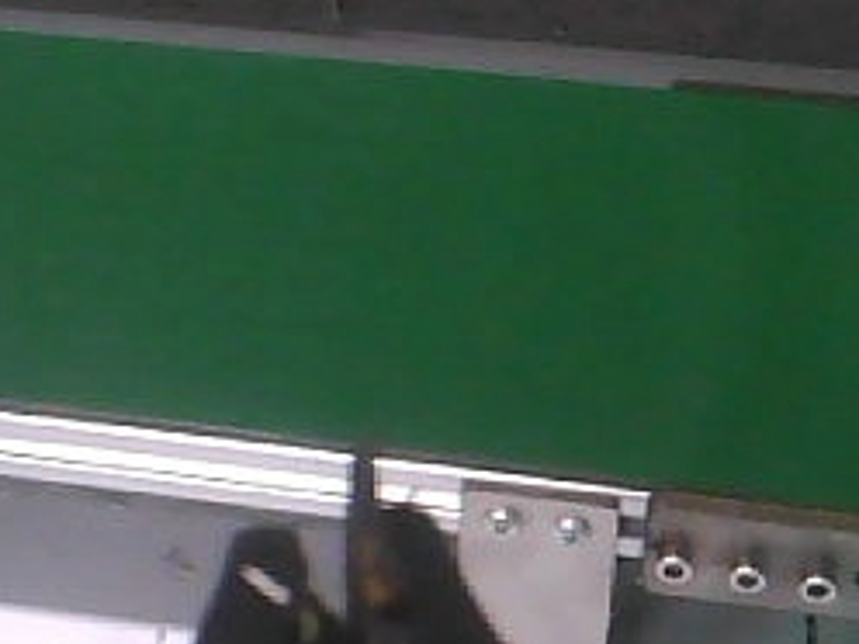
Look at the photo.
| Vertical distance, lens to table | 0.337 metres. |
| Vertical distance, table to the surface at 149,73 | 0.074 metres. |
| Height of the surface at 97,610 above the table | 0.000 metres. |
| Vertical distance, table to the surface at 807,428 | 0.070 metres. |
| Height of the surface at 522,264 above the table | 0.071 metres. |
